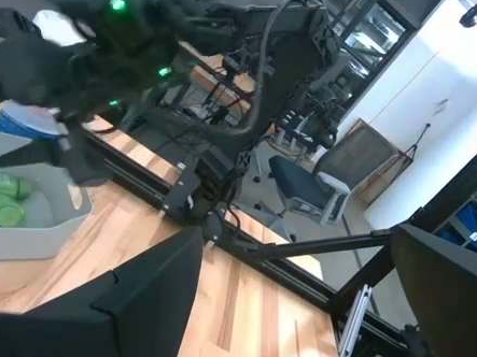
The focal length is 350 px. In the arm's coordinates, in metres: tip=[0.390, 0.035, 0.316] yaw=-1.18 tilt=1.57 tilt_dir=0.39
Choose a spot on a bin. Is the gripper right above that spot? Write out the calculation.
Bin: pixel (43, 231)
Where the gripper would land: below the image
Offset right in the image ≈ -0.136 m
Offset up in the image ≈ 0.245 m
Image right, in the arm's axes = (cos(yaw), sin(yaw)) = (cos(-1.18), sin(-1.18)) = (0.381, -0.925)
Image up, in the arm's axes = (-sin(yaw), cos(yaw)) = (0.925, 0.381)
Move = offset right * image right + offset up * image up = -0.136 * (0.381, -0.925) + 0.245 * (0.925, 0.381) = (0.175, 0.219) m
Target = tip + move = (0.390, 0.035) + (0.175, 0.219) = (0.565, 0.254) m
Length of the move = sqrt(0.175^2 + 0.219^2) = 0.280 m
Lined up (within 0.02 m)? 0.280 >= 0.02, so no
